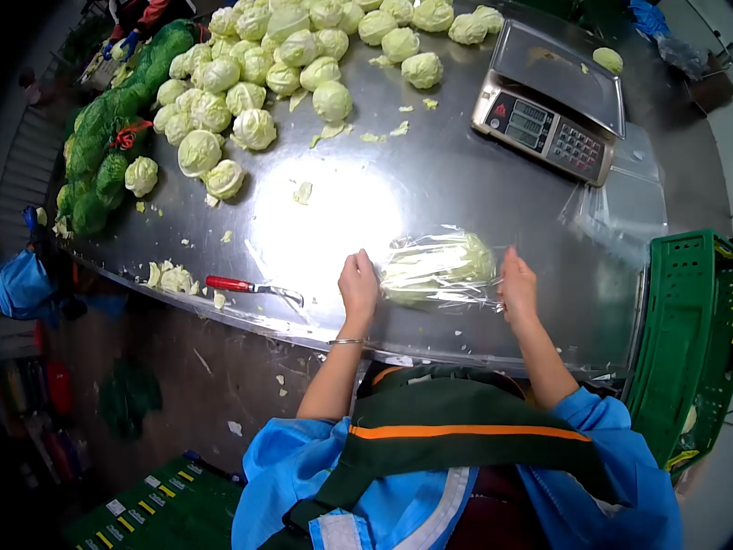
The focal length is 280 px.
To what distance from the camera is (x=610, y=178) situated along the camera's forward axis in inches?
18.40

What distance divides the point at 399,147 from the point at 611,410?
59.5cm

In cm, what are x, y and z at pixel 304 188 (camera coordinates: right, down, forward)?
(-13.1, -17.8, 55.9)

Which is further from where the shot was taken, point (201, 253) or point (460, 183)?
point (201, 253)

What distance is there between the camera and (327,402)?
355 mm

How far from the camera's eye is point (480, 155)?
529 mm

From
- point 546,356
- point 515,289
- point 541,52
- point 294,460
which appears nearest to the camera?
point 294,460

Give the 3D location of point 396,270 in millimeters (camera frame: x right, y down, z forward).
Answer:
(49, -8, 455)

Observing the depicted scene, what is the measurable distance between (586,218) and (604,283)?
0.546ft

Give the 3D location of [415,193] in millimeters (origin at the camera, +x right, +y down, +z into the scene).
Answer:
(97, -165, 545)

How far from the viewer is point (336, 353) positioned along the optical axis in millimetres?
395

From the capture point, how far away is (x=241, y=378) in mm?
1422

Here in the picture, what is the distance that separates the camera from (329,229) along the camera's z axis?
564mm

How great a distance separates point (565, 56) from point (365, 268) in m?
0.707

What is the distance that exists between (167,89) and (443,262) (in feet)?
3.068

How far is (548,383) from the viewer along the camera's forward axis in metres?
0.299

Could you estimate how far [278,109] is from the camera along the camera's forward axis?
1.949 feet

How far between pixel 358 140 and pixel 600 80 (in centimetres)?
64.0

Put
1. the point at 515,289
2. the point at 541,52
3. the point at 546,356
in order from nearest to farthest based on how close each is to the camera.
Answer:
1. the point at 546,356
2. the point at 515,289
3. the point at 541,52

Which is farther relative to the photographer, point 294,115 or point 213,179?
point 294,115

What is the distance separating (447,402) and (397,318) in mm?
268

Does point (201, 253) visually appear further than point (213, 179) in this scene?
Yes

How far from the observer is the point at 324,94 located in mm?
493
